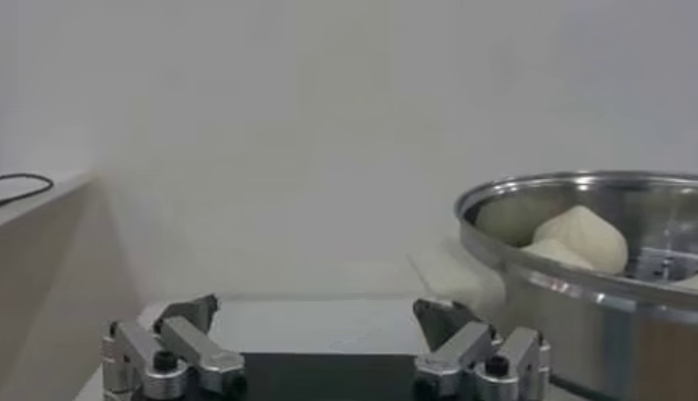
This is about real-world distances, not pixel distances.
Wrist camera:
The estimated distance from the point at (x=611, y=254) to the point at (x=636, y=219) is 51 millimetres.
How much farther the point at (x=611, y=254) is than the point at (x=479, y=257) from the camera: 101 millimetres.
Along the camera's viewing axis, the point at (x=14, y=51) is 667 millimetres out.
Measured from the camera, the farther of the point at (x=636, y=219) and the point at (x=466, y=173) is the point at (x=466, y=173).
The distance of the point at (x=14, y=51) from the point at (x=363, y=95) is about 504 millimetres.
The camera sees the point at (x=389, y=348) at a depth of 614 millimetres.
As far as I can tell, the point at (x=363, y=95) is 686 millimetres from the camera.
